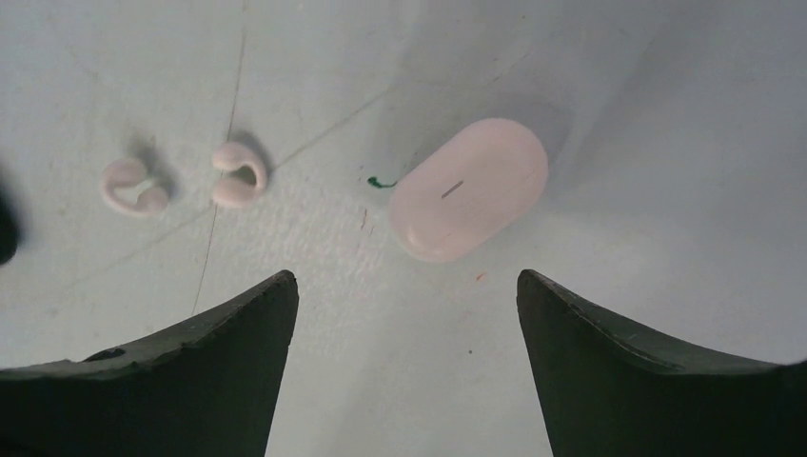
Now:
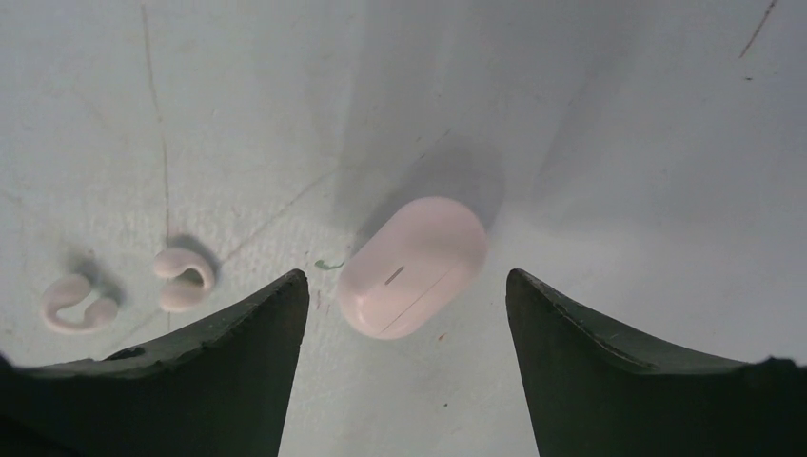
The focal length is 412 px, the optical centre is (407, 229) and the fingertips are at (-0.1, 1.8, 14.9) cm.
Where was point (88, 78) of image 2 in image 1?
out of view
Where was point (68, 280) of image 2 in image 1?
[129, 162]
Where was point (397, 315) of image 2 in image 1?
[445, 235]
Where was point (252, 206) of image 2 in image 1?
[317, 110]
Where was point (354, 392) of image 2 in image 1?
[381, 324]
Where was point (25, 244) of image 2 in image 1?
[94, 121]
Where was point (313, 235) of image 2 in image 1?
[372, 149]
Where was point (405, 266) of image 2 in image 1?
[464, 181]
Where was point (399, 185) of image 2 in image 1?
[466, 106]
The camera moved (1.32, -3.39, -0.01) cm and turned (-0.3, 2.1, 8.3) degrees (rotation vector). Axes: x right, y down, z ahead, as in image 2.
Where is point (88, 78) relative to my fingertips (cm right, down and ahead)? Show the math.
In image 1: out of view, so can't triangulate
Depth by eye ~ 14.6 cm
Right of the camera ~ -11.5 cm
Down from the camera ~ -5.4 cm
From the fingertips = (right, down, depth) - fingertips = (-11.5, -5.4, 14.6) - (-0.1, 1.8, 14.9) = (-11.4, -7.2, -0.3) cm
Is that point where the fingertips would close? no
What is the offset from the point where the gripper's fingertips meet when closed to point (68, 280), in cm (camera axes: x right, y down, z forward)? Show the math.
In image 1: (129, 162)
Lens distortion: small
Corrected for the turn = (129, 162) rotated by (0.3, -2.1, -8.3) degrees = (99, 201)
Shift in y = 201 - 280 = -79 px
Pixels from centre = 201 - 229 = -28 px
Depth = (focal length * move down - pixels from centre * move ahead) / shift = (412 * (-3.39) - (-28) * (-0.01)) / (-79) = (-1396.68 - 0.28) / (-79) = -1396.96 / (-79) = 17.7 cm
Right of the camera ~ -14.8 cm
Down from the camera ~ 2.2 cm
From the fingertips = (right, down, depth) - fingertips = (-14.8, 2.2, 17.7) - (-0.1, 1.8, 14.9) = (-14.7, 0.4, 2.8) cm
Is that point where the fingertips would close? no
